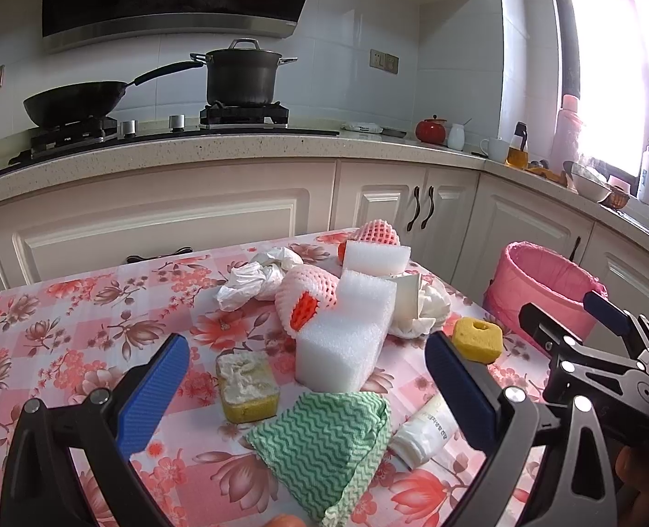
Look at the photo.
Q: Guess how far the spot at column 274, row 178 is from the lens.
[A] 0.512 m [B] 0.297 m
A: [A]
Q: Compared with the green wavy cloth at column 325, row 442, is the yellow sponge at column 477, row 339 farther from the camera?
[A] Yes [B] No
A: [A]
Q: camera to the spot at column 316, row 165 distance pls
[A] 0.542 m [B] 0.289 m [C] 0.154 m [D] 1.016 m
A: [A]
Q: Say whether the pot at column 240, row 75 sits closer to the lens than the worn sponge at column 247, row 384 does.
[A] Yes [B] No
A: [B]
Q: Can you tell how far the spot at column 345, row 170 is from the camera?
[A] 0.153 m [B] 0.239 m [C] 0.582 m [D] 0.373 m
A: [C]
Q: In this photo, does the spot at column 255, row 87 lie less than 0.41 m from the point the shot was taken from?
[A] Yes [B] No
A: [B]
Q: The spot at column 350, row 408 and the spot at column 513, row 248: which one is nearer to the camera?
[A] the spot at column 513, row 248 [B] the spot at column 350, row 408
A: [B]
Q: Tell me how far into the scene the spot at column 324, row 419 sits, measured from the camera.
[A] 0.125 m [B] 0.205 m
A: [B]
